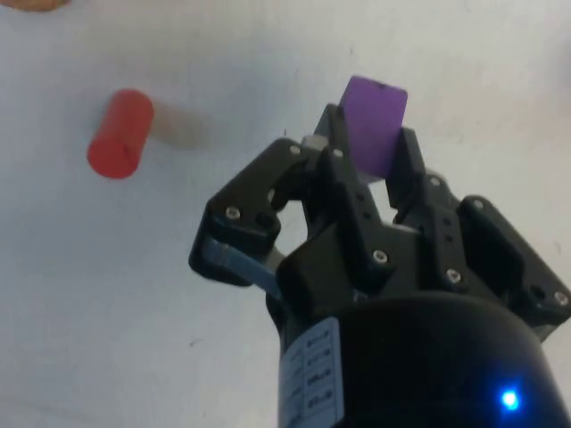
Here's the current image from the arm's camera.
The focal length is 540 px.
**Question:** Could you figure out which of the red cylinder near x=121, y=135 and the spot at x=76, y=299 is farther away?
**Answer:** spot at x=76, y=299

**Question:** Work out whether the spot at x=277, y=47 or the spot at x=177, y=199 is the more distant one.
**Answer:** spot at x=177, y=199

**Question:** Give me the range from the camera to the spot at x=308, y=100. Answer in inches. Digits only.
**Answer:** 14.2

**Question:** The spot at x=246, y=387 is how far from the camera? Answer in inches. Digits only.
**Answer:** 22.6

**Question:** Report the depth value at the spot at x=50, y=107. Answer in inches. Digits only.
**Answer:** 14.2

